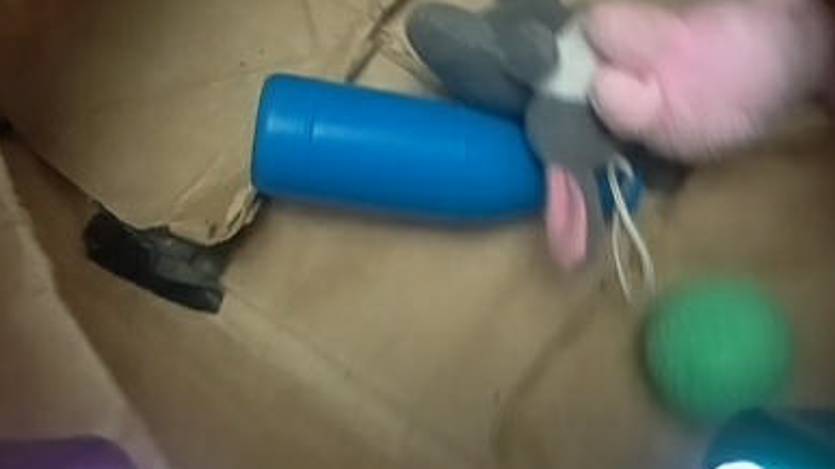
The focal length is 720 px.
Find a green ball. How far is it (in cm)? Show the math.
Pixel: (717, 346)
Edge pixels: (641, 352), (792, 352)
Size in the image = 792 − 641 = 151 px
True size ≈ 4.8 cm
Distance from the camera = focal length × true size / size in the image = 720 × 4.8 / 151 = 22.9 cm
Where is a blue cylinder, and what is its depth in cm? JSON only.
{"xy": [388, 152], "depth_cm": 20.8}
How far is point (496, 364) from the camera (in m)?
0.248
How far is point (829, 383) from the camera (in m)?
0.220
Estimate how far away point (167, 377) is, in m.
0.226
